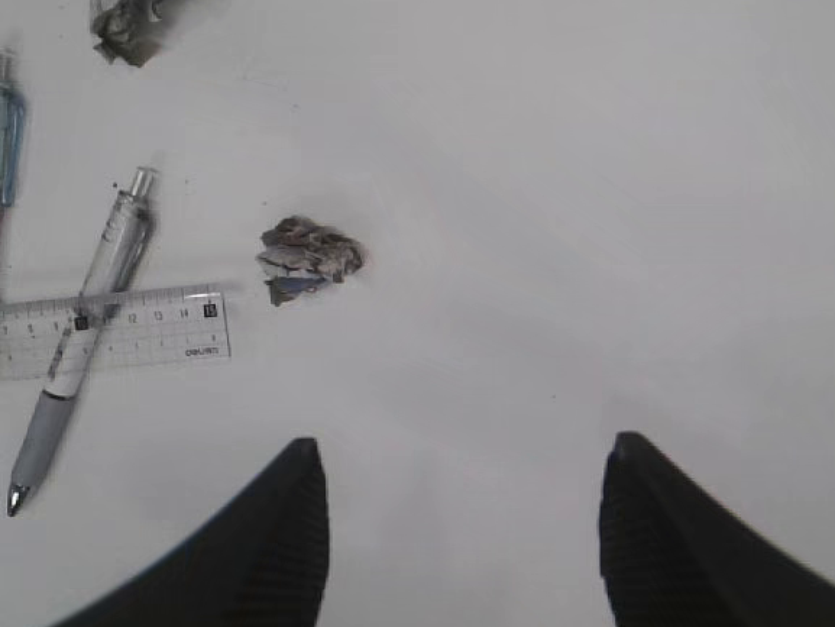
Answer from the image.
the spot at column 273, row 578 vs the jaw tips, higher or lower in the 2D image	lower
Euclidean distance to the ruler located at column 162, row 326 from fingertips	19.4 cm
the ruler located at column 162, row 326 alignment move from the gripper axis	left 11.2 cm, down 4.8 cm
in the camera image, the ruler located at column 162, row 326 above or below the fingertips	above
